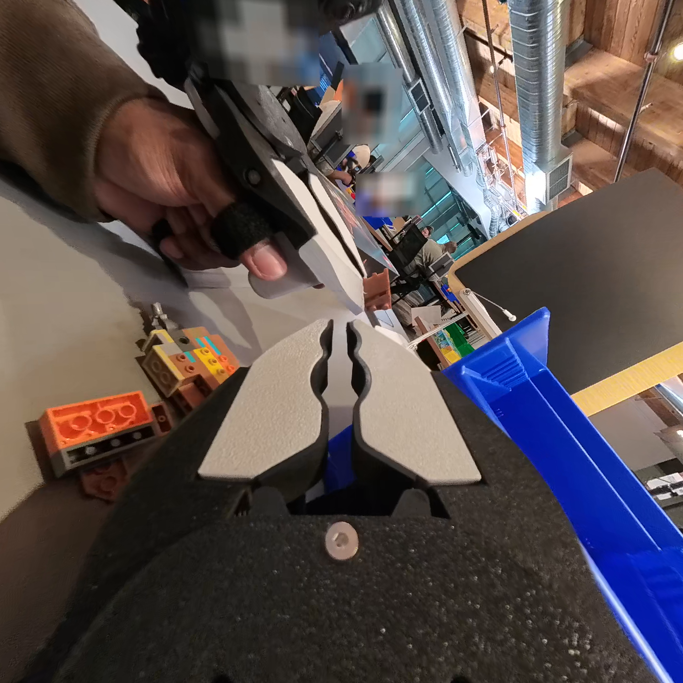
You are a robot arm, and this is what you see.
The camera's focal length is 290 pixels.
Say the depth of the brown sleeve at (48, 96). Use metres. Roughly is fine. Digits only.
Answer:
0.13
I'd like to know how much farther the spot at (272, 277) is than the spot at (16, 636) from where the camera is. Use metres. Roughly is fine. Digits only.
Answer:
0.07
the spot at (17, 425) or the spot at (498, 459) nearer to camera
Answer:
spot at (498, 459)
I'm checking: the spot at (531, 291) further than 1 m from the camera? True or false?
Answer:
False
